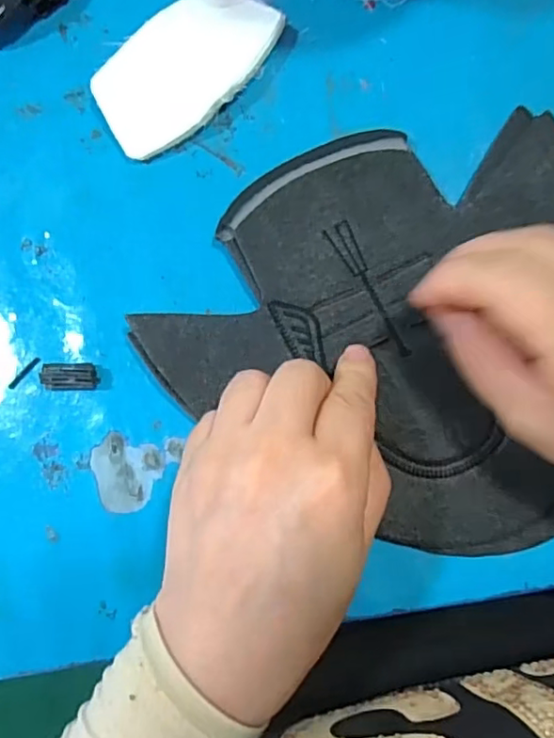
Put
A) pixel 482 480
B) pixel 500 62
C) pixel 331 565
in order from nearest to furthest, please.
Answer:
pixel 331 565, pixel 482 480, pixel 500 62

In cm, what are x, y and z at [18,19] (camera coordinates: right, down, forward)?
(-12.8, -17.3, 27.9)

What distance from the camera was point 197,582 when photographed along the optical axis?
20.6 centimetres

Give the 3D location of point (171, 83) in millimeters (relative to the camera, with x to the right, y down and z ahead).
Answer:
(-50, -136, 273)

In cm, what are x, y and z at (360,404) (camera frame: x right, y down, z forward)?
(3.2, 1.4, 22.8)

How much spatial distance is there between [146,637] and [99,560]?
0.234 feet

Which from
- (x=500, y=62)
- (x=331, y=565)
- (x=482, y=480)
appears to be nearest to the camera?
(x=331, y=565)

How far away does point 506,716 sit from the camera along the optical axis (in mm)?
185

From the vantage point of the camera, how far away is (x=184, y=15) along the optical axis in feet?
0.898

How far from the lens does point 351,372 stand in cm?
24.9

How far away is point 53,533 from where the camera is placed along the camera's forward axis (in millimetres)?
269

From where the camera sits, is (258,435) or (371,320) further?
(371,320)

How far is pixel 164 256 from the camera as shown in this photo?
0.920ft

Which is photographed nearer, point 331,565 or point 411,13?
point 331,565

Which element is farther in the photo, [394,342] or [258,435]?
[394,342]

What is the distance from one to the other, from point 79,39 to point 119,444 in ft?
0.675

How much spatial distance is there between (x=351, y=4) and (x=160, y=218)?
141 millimetres

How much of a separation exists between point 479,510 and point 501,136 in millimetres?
172

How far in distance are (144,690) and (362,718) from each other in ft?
0.246

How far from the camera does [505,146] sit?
276 millimetres

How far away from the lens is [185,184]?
283 mm

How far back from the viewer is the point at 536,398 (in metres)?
0.211

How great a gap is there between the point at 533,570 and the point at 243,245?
0.643 ft
